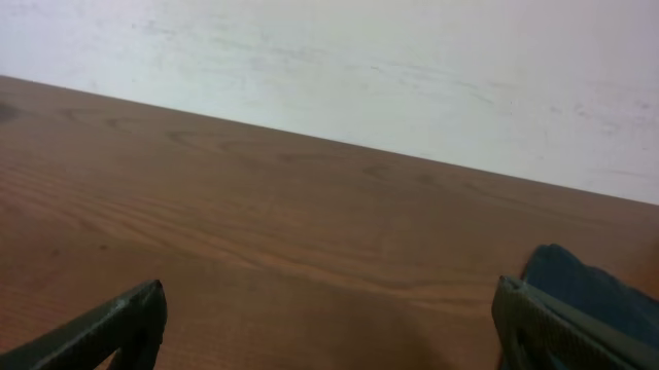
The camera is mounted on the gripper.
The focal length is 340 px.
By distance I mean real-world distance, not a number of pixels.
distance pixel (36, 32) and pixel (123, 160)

Around 0.399m.

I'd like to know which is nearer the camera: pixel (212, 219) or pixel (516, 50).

Pixel (212, 219).

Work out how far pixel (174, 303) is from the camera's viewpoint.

Around 0.278m.

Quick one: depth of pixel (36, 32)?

Around 0.619m.

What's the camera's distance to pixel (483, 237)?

Around 0.422m.

